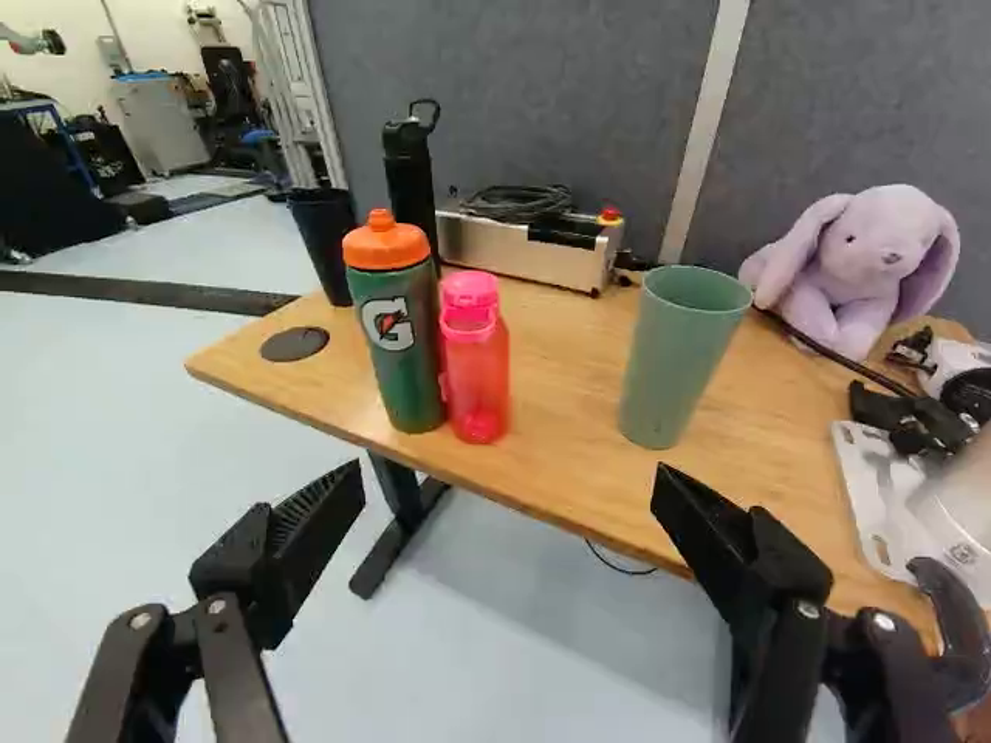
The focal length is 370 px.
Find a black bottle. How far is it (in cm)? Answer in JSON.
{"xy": [412, 175], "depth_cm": 54.5}
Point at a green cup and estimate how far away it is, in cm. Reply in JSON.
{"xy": [678, 358], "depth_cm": 30.0}
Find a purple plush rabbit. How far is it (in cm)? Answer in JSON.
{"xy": [858, 265], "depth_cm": 42.7}
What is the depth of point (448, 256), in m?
0.71
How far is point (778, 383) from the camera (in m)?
0.45
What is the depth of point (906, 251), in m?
0.40
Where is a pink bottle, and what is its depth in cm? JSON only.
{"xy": [473, 358], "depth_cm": 31.1}
